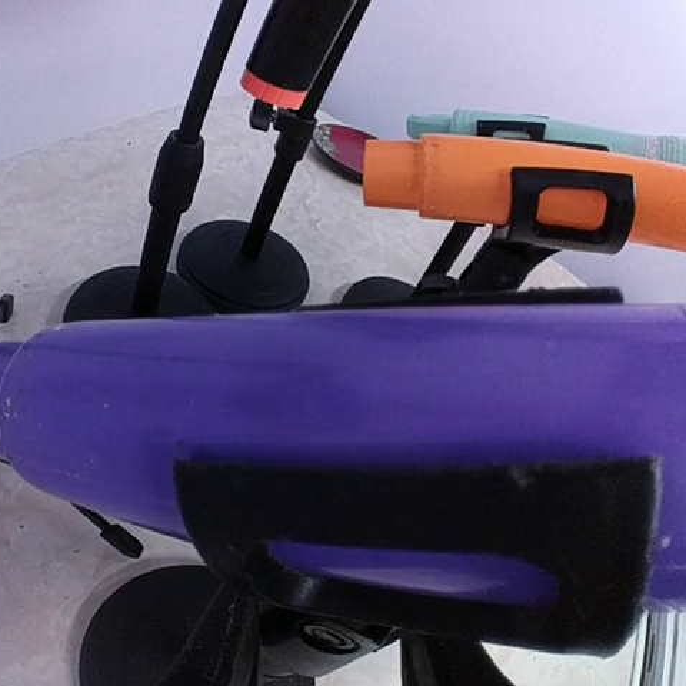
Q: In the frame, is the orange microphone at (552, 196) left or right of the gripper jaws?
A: Right.
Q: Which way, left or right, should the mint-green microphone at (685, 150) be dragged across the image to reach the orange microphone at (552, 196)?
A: Left.
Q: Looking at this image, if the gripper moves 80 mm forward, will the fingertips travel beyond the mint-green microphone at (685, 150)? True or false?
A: False.
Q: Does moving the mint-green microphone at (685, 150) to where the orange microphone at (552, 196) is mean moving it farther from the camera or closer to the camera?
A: Closer.
